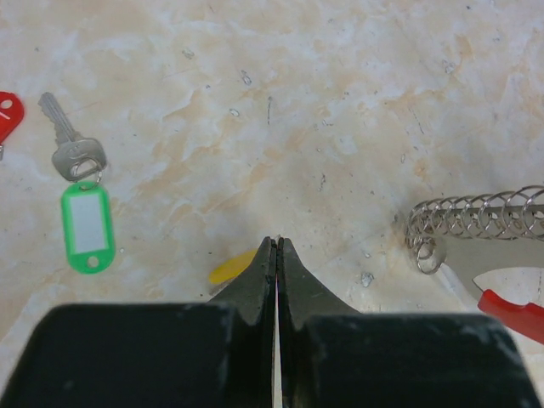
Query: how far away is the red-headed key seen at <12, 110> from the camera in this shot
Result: About 17.4 cm from the camera.
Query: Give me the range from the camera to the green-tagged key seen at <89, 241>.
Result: Maybe 17.1 cm.
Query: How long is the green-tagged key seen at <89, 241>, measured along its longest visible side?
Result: It's about 4.9 cm long.
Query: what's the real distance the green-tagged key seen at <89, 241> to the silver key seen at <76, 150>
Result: approx 5.1 cm
